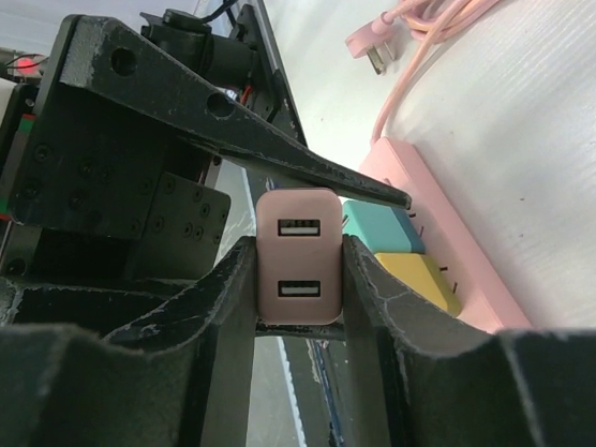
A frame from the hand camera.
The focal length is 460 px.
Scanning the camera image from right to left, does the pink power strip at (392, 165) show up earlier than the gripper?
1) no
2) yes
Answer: 2)
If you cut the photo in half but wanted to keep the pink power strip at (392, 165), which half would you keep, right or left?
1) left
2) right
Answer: 2)
